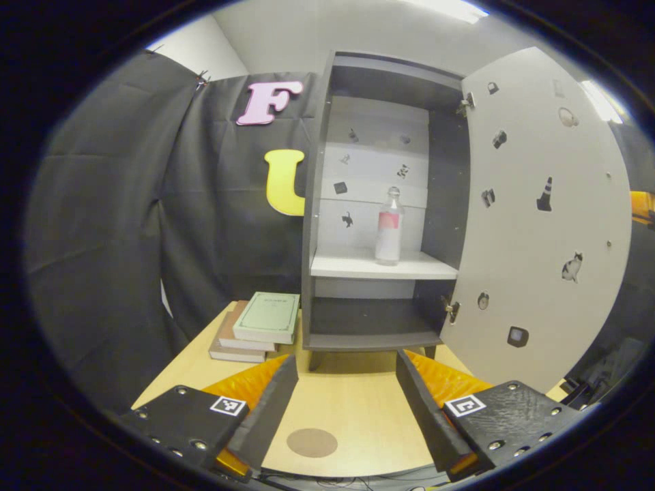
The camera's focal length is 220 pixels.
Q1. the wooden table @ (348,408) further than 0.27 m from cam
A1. Yes

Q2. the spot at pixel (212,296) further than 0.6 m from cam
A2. Yes

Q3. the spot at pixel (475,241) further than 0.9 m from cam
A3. No

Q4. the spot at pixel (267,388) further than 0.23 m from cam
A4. No

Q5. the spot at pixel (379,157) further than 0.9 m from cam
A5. No

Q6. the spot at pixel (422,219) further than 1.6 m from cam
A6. No

